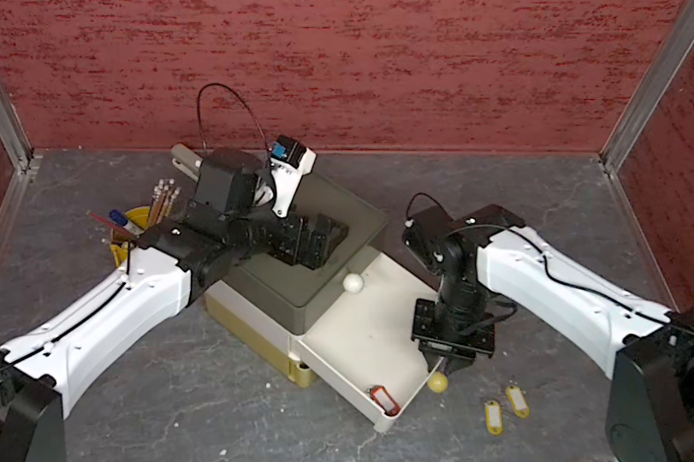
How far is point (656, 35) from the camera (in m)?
1.061
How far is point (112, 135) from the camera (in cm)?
123.5
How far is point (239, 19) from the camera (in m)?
1.033
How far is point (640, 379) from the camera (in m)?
0.468
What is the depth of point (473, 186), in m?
1.194
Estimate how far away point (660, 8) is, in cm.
102.3
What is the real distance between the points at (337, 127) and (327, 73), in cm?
13.8
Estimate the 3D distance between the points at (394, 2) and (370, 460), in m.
0.703
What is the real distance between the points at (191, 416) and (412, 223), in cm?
42.7
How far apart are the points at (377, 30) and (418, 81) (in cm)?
13.9
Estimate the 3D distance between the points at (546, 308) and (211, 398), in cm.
52.7
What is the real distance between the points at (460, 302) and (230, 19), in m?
0.606
